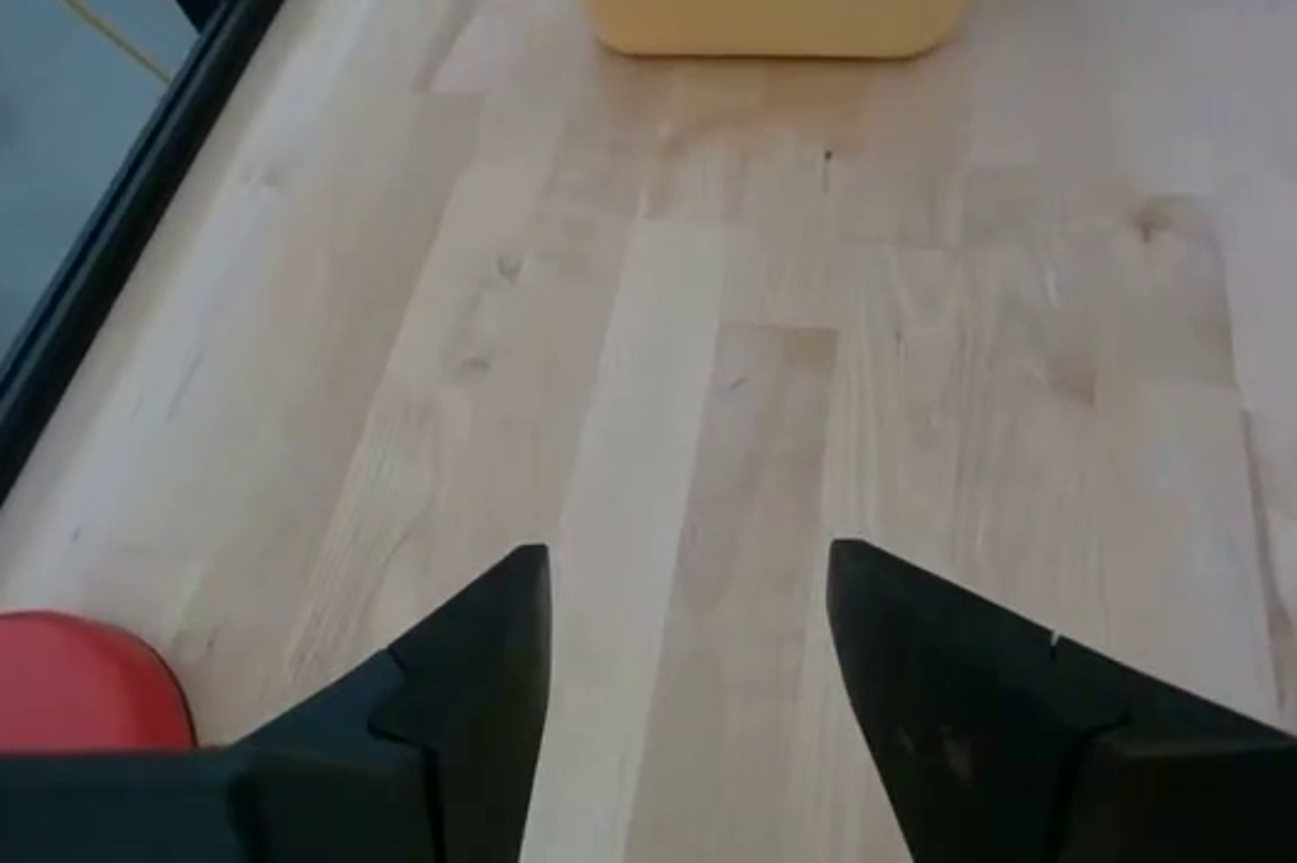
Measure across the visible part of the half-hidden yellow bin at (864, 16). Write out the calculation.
Actual span ≈ 17.0 cm
Edges: (590, 17), (962, 17)
Apparent span = 962 - 590 = 372 px
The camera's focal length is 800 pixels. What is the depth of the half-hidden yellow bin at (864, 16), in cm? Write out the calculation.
Distance from the camera = focal length × actual span / apparent span = 800 × 17.0 / 372 = 36.6 cm
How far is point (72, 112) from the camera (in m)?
1.877
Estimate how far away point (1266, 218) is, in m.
0.307
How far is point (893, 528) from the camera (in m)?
0.279
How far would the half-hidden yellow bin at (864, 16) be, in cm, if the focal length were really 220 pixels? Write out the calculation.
Distance from the camera = focal length × actual span / apparent span = 220 × 17.0 / 372 = 10.1 cm
